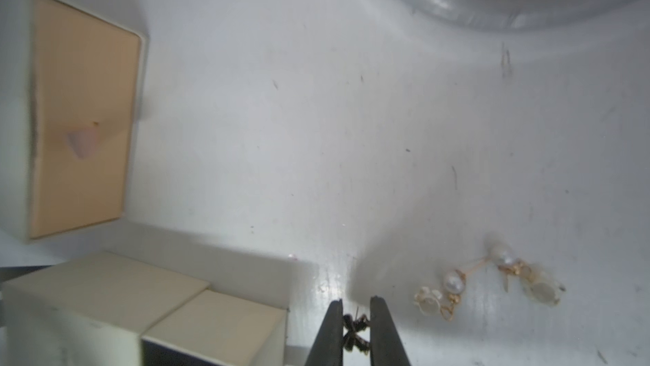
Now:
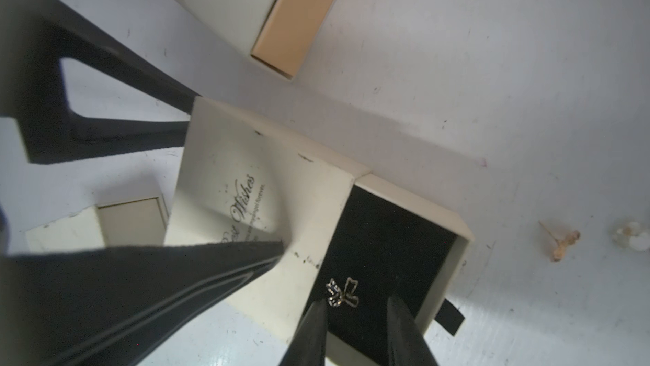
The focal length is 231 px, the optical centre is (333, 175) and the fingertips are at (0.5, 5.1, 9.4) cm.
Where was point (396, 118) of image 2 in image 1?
[214, 232]
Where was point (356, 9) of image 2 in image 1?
[154, 144]
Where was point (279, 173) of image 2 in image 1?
[81, 342]
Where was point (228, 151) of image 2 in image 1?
[39, 326]
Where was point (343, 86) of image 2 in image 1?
[165, 213]
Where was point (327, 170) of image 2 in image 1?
[115, 332]
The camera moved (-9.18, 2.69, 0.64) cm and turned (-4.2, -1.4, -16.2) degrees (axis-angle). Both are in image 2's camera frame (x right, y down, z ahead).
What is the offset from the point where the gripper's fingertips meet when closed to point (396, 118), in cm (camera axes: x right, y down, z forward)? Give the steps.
In image 1: (214, 232)
Lens distortion: small
With the camera's turn undone = (214, 232) rotated by (4.2, 1.4, 16.2) degrees = (214, 180)
Parallax in x = 214 − 396 = -182 px
Pixels from centre = 214 − 333 = -119 px
Depth = (focal length × move right − pixels from centre × move ahead) ÷ parallax = (231 × (-9.18) − (-119) × 0.64) ÷ (-182) = (-2120.58 − (-76.16)) ÷ (-182) = -2044.42 ÷ (-182) = 11.2 cm
Right of the camera ≈ 3.0 cm
Down from the camera ≈ -2.6 cm
Offset = (right, down, depth) − fingertips = (3.0, -2.6, 11.2) − (0.5, 5.1, 9.4) = (2.5, -7.7, 1.8) cm
Is that point where the fingertips would close? no
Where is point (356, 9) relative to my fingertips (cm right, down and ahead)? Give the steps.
In image 1: (154, 144)
Lens distortion: small
With the camera's turn undone = (154, 144) rotated by (4.2, 1.4, 16.2) degrees = (177, 79)
Parallax in x = 177 − 356 = -179 px
Pixels from centre = 177 − 333 = -156 px
Depth = (focal length × move right − pixels from centre × move ahead) ÷ parallax = (231 × (-9.18) − (-156) × 0.64) ÷ (-179) = (-2120.58 − (-99.84)) ÷ (-179) = -2020.74 ÷ (-179) = 11.3 cm
Right of the camera ≈ 1.1 cm
Down from the camera ≈ -7.6 cm
Offset = (right, down, depth) − fingertips = (1.1, -7.6, 11.3) − (0.5, 5.1, 9.4) = (0.6, -12.7, 1.9) cm
Is that point where the fingertips would close? no
